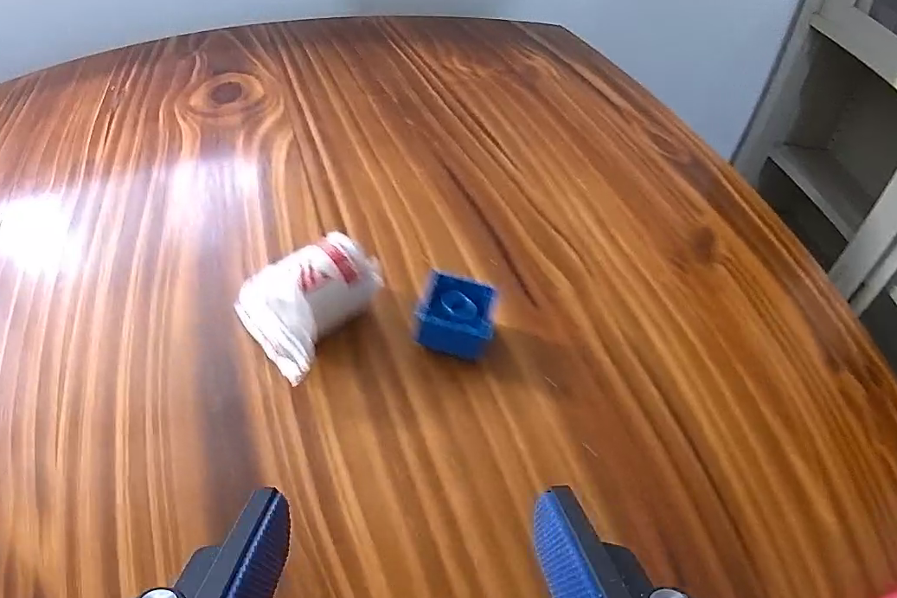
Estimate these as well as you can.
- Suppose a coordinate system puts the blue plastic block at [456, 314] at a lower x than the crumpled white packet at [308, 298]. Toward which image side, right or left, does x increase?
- Left
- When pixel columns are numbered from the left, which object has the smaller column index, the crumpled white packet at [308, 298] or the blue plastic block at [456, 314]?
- The crumpled white packet
